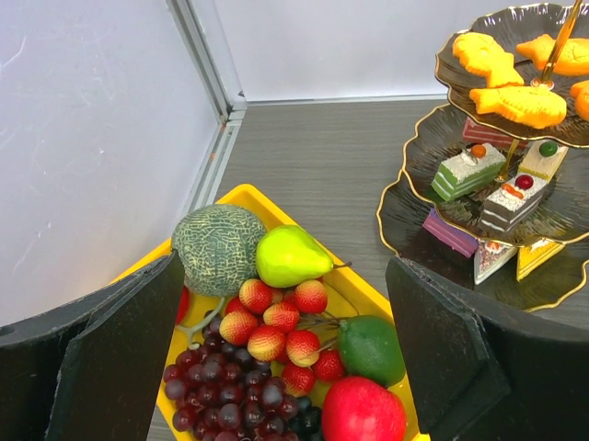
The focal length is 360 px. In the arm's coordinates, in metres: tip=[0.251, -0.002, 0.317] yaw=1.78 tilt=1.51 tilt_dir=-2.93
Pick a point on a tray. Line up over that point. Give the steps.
Tray: pixel (352, 294)
Where the gripper would land: (334, 389)
Error right in the image ≈ 0.027 m
Error up in the image ≈ 0.109 m
Image right, in the arm's axes = (cos(yaw), sin(yaw)) = (cos(1.78), sin(1.78)) = (-0.208, 0.978)
Image up, in the arm's axes = (-sin(yaw), cos(yaw)) = (-0.978, -0.208)
Move = error right * image right + error up * image up = 0.027 * (-0.208, 0.978) + 0.109 * (-0.978, -0.208) = (-0.112, 0.004) m
Target = tip + move = (0.251, -0.002) + (-0.112, 0.004) = (0.139, 0.002) m
Length of the move = sqrt((-0.112)^2 + 0.004^2) = 0.112 m
Lined up to begin with (within 0.02 m)? 0.112 >= 0.02, so no
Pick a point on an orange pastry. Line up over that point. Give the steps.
Orange pastry: pixel (537, 107)
Where the gripper would land: (334, 389)
Error right in the image ≈ 0.164 m
Error up in the image ≈ 0.130 m
Image right, in the arm's axes = (cos(yaw), sin(yaw)) = (cos(1.78), sin(1.78)) = (-0.208, 0.978)
Image up, in the arm's axes = (-sin(yaw), cos(yaw)) = (-0.978, -0.208)
Move = error right * image right + error up * image up = 0.164 * (-0.208, 0.978) + 0.130 * (-0.978, -0.208) = (-0.161, 0.133) m
Target = tip + move = (0.251, -0.002) + (-0.161, 0.133) = (0.090, 0.131) m
Length of the move = sqrt((-0.161)^2 + 0.133^2) = 0.209 m
Lined up to begin with (within 0.02 m)? 0.209 >= 0.02, so no
